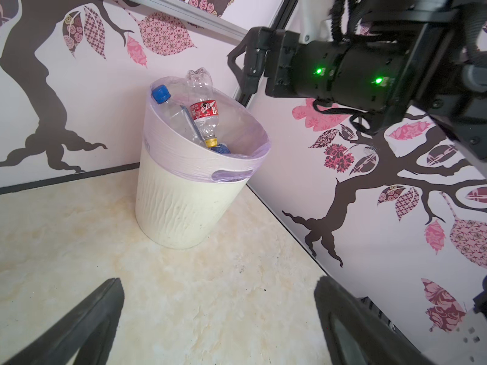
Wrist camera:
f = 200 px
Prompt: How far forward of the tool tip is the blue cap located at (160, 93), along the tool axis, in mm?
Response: Around 346 mm to go.

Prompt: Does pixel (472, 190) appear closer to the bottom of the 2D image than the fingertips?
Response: No.

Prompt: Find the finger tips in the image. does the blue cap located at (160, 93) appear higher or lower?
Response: The blue cap located at (160, 93) is higher in the image.

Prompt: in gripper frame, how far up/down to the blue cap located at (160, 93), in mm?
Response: Go 44 mm up.

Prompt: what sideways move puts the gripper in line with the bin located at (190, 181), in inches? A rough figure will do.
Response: It comes to 2 in left.

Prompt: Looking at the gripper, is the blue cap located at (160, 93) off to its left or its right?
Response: Left!

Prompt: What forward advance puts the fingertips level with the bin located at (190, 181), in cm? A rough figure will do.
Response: Approx. 26 cm.

